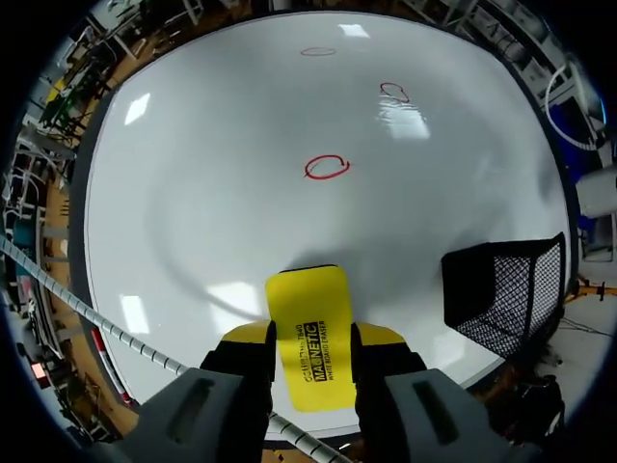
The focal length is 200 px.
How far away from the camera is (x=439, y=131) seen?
0.161m

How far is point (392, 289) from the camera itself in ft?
0.498

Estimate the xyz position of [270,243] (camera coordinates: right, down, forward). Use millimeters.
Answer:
(-33, 6, 154)

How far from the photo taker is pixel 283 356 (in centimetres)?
10.2

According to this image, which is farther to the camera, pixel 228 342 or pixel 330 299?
pixel 330 299

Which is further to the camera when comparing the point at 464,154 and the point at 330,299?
the point at 464,154

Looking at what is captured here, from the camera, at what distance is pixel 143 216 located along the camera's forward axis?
6.12 inches

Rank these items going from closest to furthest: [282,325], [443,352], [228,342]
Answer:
[228,342], [282,325], [443,352]

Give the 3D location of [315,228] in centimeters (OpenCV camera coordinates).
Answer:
(0.2, -0.6, 15.5)

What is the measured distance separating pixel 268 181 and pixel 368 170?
3.25 inches

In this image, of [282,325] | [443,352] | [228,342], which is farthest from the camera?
[443,352]

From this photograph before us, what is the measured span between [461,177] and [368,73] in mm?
148

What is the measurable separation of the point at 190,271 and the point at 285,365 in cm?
11.4

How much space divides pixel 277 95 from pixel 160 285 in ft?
0.714

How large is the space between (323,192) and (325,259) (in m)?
0.052

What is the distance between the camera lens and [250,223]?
0.155m

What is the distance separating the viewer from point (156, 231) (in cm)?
15.5

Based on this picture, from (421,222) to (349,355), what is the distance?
0.120 metres

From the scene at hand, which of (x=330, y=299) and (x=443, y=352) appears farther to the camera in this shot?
(x=443, y=352)

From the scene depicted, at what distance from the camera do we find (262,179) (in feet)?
0.515

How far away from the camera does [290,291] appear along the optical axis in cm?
10.7

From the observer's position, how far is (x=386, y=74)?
165 millimetres

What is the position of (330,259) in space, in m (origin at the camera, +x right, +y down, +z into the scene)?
(0.013, 0.018, 0.153)
